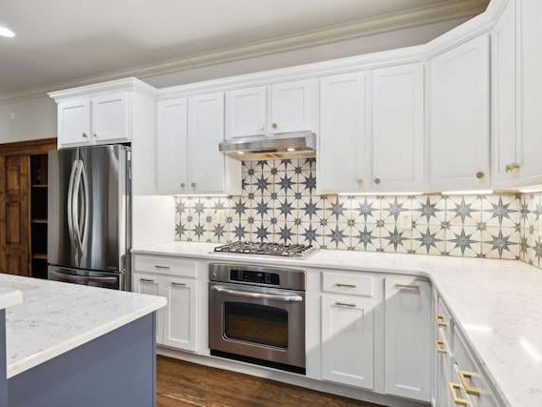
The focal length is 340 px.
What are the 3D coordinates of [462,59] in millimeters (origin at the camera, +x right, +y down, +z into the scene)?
(1178, -887, 2148)

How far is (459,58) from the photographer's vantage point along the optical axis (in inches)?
85.1

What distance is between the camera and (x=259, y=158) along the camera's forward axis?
301 centimetres

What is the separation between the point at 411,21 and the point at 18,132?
4840 millimetres

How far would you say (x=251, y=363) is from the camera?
2.56 metres

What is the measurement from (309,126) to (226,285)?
1.38m

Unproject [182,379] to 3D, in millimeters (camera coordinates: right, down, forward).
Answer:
(-671, 1332, 2552)

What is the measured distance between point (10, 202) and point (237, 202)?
3.08 meters

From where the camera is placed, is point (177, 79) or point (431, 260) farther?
point (177, 79)

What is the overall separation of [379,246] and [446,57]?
1.42 m

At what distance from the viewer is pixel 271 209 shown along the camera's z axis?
3106mm

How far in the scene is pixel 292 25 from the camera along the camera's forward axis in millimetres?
2821

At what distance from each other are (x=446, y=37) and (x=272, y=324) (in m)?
2.24

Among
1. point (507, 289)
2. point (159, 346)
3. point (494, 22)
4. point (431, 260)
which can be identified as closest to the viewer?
point (507, 289)

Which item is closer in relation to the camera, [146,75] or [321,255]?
[321,255]

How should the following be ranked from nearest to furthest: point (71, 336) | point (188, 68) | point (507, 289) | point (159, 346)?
point (71, 336), point (507, 289), point (159, 346), point (188, 68)

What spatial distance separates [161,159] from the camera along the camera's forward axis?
10.4 ft

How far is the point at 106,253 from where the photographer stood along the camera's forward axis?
9.53ft

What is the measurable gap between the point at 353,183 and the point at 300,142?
50 centimetres

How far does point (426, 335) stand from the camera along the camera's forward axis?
6.90 feet

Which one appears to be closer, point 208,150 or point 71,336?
point 71,336

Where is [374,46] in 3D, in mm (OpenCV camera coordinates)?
(858, -1303, 2859)

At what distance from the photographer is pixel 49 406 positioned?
3.09 ft
